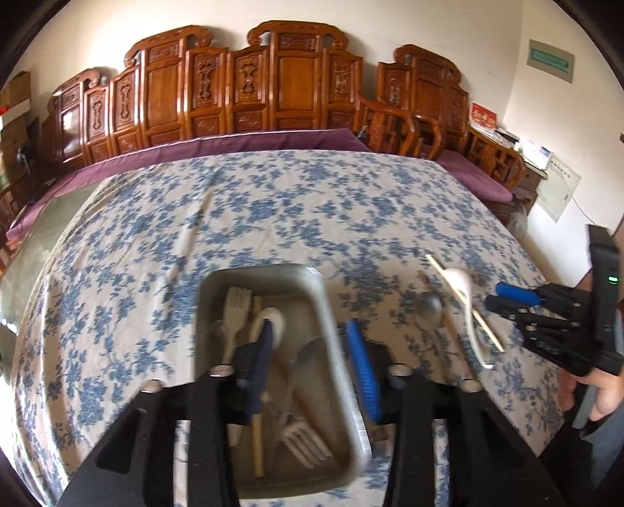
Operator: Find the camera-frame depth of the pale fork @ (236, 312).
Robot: 24.5cm
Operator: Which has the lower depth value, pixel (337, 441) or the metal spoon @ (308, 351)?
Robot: pixel (337, 441)
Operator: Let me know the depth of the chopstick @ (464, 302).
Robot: 28.2cm
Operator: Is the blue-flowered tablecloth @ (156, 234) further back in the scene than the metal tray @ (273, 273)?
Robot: yep
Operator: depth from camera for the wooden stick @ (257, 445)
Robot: 16.4cm
